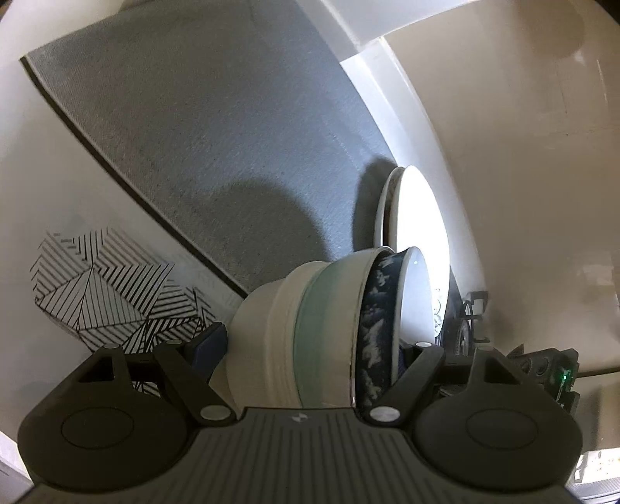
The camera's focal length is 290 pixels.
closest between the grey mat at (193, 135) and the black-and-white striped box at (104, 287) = black-and-white striped box
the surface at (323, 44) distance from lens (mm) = 277
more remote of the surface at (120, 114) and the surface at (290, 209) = surface at (290, 209)
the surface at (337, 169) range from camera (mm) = 283
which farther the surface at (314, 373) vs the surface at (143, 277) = surface at (143, 277)
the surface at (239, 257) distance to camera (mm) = 187
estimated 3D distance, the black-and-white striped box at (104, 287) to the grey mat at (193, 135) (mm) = 109
